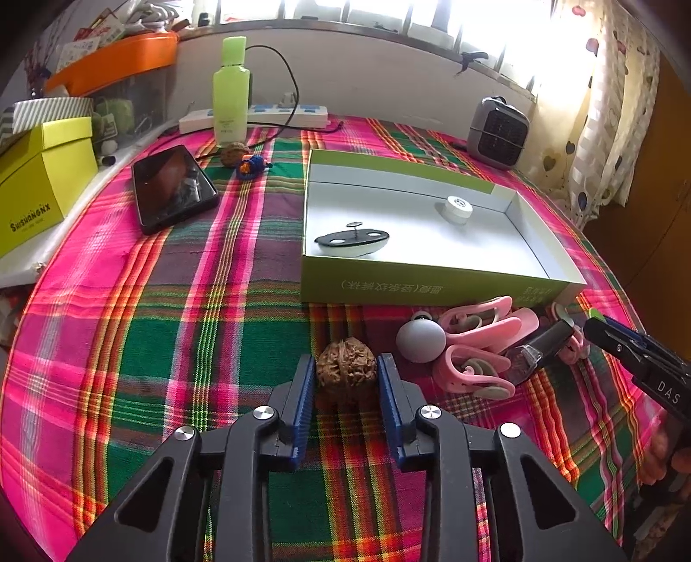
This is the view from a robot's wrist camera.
Suppose the green bottle at x=230, y=91 gets flicked horizontally so it crosses the whole picture before leaving. Does it go right or left? Right
To stop the small white cap at x=458, y=209 from being pushed sideways into the green bottle at x=230, y=91, which side of the small white cap at x=458, y=209 should a stopper go on, right or left, as the camera sees it? Left
If a flash went off at the camera, which object would its light reach first, the brown walnut or the green bottle at x=230, y=91? The brown walnut
Suppose the planner mirrors the frame horizontally. Which side, left or right, holds the phone? Right
If the brown walnut and the green bottle at x=230, y=91 were towed in a line straight toward the camera, would the brown walnut be in front? Yes
With x counting up from the image's left edge, would assigning the small white cap at x=458, y=209's x to the phone by mistake give an x that is too large or too small? Too large
